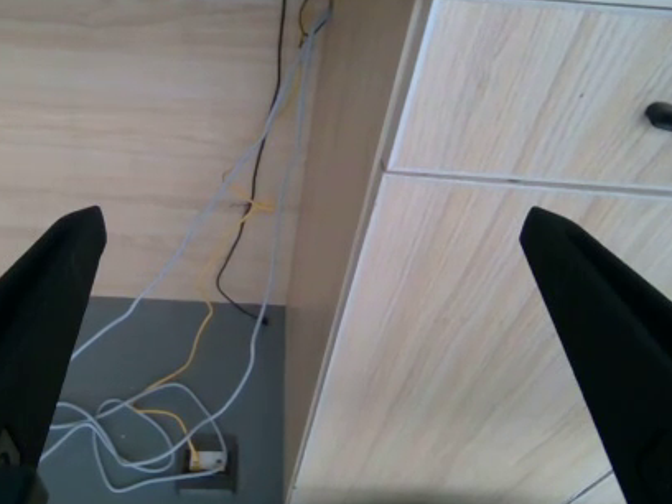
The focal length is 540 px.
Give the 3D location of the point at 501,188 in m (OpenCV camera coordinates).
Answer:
(0.107, -0.041, 0.382)

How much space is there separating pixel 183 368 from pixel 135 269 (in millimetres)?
240

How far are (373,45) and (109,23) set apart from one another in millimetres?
551

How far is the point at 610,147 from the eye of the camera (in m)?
0.36

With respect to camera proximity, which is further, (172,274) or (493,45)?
(172,274)

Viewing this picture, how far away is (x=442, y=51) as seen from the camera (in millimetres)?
306

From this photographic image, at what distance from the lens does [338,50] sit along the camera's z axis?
623mm

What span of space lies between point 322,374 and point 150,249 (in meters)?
0.69

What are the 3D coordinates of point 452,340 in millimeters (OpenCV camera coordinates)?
(103, 82, 521)

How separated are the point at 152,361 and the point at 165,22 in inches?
27.09

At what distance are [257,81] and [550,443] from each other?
0.65 metres

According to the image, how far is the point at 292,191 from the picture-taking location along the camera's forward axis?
3.431 ft

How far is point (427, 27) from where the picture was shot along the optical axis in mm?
296

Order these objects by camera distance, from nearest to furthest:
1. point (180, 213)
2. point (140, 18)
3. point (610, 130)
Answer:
1. point (610, 130)
2. point (140, 18)
3. point (180, 213)

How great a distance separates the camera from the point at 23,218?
1.06 metres

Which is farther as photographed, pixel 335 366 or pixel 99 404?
pixel 99 404

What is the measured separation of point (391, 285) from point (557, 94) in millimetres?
191

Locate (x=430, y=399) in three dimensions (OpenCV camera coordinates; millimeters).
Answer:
(98, 159, 609)

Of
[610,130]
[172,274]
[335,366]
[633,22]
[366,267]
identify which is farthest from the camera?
[172,274]

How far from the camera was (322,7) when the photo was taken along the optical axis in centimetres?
78.3

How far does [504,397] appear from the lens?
0.61m

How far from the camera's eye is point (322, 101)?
0.76 m
